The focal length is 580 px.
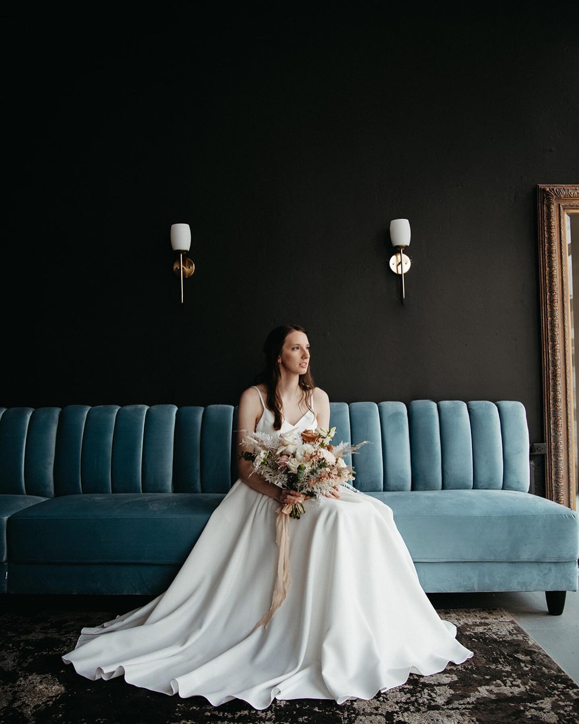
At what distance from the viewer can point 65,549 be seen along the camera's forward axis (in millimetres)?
3014

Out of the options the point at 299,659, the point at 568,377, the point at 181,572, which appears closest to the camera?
the point at 299,659

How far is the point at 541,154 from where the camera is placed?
4211 mm

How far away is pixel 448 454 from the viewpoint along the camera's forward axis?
3658 millimetres

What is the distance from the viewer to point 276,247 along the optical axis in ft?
13.9

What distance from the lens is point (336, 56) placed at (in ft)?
14.0

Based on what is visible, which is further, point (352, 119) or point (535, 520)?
point (352, 119)

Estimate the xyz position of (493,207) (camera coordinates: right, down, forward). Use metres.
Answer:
(1.47, -1.12, 4.20)

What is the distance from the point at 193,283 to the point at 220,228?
45 cm

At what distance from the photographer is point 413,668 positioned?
2326 millimetres

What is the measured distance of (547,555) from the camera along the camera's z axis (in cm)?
296

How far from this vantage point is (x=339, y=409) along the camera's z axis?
3.75 metres

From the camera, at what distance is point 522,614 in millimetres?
2998

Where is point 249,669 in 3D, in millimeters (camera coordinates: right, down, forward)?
(-155, 1205, 2277)

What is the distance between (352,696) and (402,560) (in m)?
0.62

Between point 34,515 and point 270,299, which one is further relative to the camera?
point 270,299

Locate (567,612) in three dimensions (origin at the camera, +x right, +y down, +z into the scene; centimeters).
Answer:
(145, 131, 302)

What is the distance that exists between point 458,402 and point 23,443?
2868 mm

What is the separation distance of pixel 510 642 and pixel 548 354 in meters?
2.12

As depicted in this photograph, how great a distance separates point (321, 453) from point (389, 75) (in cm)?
309

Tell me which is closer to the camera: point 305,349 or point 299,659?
point 299,659

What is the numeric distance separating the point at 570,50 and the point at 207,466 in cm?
396

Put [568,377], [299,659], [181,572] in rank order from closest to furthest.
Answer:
[299,659]
[181,572]
[568,377]
